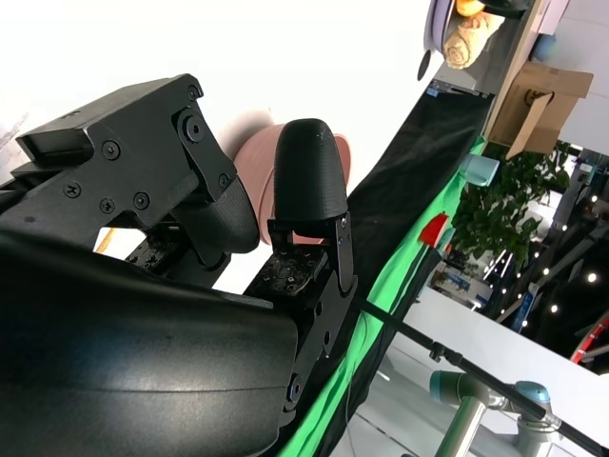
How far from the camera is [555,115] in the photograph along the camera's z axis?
1734mm

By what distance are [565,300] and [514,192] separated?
2.450 m

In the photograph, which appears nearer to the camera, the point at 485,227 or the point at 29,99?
the point at 29,99

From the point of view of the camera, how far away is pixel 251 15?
0.948 ft

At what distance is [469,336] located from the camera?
1719 mm

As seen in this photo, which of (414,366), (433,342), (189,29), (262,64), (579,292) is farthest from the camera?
(579,292)

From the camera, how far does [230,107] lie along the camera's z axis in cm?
31.1

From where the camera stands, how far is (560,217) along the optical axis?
4.471 meters

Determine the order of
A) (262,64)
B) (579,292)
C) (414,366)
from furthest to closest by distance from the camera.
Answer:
(579,292), (414,366), (262,64)

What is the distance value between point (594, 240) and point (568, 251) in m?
0.301

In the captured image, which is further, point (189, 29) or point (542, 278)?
point (542, 278)

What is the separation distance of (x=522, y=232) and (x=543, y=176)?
0.507 metres

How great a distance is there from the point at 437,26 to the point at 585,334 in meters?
5.080

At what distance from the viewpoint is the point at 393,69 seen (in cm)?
56.9

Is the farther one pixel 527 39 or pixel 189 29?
pixel 527 39

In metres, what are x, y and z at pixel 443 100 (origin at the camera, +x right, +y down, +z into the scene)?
(0.364, -0.349, 0.994)

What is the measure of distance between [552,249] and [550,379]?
3.636 metres

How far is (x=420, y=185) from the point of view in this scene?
95.0cm

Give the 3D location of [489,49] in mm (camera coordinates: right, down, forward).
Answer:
(710, -706, 1445)

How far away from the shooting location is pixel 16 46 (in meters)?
0.176

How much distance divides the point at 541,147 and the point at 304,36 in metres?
1.945

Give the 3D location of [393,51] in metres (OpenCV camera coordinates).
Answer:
(0.126, -0.262, 0.544)

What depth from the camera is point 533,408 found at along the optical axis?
749 millimetres
